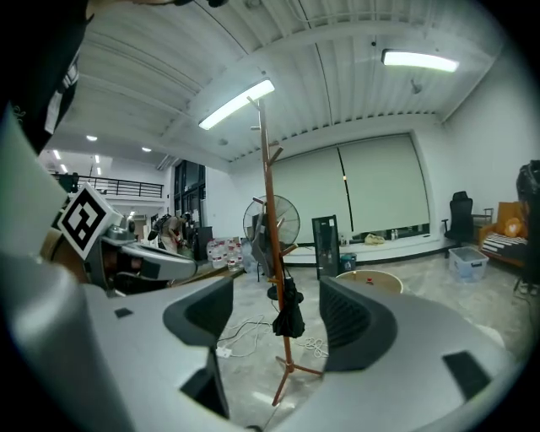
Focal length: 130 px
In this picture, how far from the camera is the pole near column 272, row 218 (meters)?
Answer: 0.516 meters
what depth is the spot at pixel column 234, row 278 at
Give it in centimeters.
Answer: 241.8 centimeters
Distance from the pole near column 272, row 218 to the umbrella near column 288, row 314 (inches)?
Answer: 15.7 inches
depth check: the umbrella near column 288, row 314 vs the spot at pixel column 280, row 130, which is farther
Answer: the spot at pixel column 280, row 130
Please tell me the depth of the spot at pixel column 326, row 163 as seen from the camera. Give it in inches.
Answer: 104.0 inches
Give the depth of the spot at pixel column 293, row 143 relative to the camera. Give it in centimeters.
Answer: 268.7 centimeters
